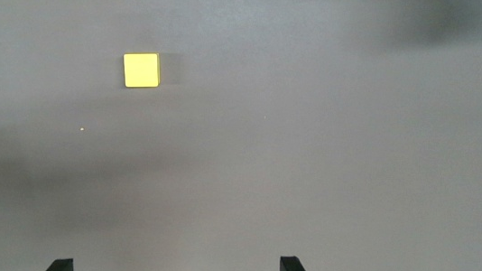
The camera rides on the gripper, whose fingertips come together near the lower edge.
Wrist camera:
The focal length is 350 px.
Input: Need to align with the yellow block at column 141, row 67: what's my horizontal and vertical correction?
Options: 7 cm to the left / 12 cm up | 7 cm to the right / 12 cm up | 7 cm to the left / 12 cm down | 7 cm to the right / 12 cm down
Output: 7 cm to the left / 12 cm up
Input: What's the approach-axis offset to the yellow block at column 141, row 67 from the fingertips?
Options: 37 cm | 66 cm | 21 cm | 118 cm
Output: 37 cm
